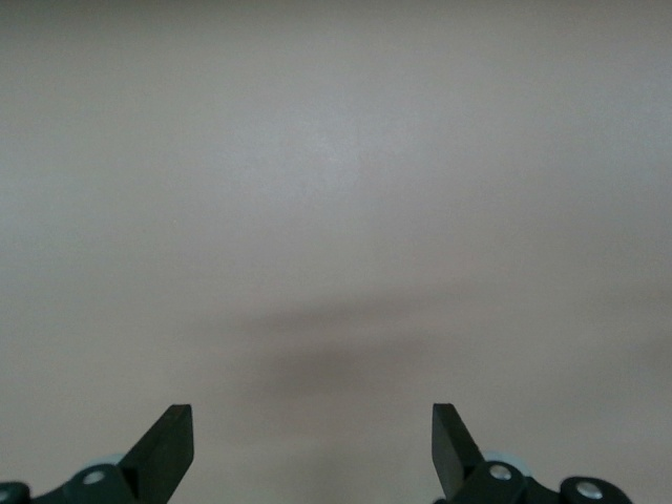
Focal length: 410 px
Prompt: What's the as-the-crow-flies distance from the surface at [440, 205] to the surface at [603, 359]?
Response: Approx. 342 millimeters.

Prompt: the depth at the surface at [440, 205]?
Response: Approx. 580 millimeters.

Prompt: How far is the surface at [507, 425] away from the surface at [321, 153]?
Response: Approx. 494 millimeters.

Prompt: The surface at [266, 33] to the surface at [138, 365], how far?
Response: Approx. 513 millimeters.

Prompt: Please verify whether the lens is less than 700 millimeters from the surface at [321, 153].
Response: Yes.

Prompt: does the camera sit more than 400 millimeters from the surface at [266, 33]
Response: Yes.

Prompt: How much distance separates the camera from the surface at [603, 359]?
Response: Approx. 607 millimeters.

